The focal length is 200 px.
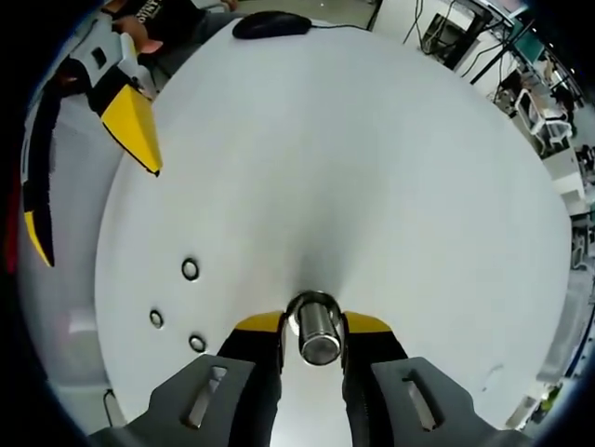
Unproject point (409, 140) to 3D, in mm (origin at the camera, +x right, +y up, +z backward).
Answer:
(99, 80, -153)

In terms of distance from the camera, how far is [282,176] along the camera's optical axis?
0.146 m

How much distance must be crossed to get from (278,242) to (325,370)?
0.366 feet

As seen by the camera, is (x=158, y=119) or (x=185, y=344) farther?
(x=158, y=119)

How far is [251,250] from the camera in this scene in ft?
0.458

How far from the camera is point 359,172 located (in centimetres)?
14.7

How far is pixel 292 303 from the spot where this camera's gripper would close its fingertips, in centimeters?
1.5

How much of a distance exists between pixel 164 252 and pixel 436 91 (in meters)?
0.349

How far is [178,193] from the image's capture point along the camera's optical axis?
14.4 centimetres

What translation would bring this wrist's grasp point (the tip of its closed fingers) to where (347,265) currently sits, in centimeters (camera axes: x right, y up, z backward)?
(2.8, 3.3, -1.4)

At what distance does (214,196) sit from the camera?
0.472 feet

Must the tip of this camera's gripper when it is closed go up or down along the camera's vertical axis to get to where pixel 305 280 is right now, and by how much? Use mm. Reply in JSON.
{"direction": "up", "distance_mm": 23}

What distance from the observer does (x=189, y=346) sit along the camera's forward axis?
12.9 cm

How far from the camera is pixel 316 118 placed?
0.502 feet

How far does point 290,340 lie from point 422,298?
113 mm

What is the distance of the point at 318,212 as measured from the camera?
143 millimetres

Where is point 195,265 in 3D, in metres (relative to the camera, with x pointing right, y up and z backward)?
(-0.085, -0.031, -0.137)

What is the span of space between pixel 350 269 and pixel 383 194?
0.210 ft

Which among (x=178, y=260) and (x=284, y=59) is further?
(x=284, y=59)

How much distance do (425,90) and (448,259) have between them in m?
0.196

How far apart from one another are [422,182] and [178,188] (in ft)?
0.699

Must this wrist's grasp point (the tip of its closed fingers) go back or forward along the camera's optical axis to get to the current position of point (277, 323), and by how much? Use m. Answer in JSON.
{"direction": "back", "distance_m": 0.038}

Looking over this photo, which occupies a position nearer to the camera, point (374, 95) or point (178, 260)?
point (178, 260)

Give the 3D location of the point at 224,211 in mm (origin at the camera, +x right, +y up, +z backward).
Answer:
(-60, 11, -143)

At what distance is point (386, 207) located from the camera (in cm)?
14.5
